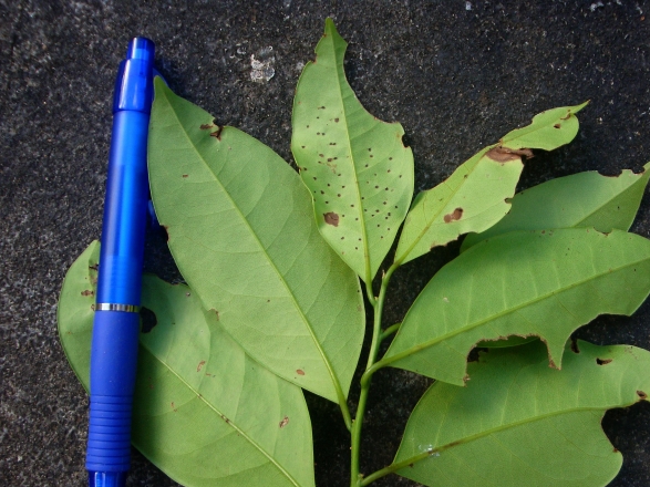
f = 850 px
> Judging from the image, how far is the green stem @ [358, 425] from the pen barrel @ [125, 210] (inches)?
3.6 inches.
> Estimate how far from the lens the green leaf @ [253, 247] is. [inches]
9.4 inches.
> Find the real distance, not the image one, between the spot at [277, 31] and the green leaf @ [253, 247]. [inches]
2.8 inches.
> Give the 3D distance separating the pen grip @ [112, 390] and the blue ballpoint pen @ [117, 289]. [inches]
1.1 inches.
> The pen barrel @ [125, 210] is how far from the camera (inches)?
9.5 inches.
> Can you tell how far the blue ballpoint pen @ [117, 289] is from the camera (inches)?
9.4 inches.
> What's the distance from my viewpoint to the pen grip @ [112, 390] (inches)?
9.3 inches.
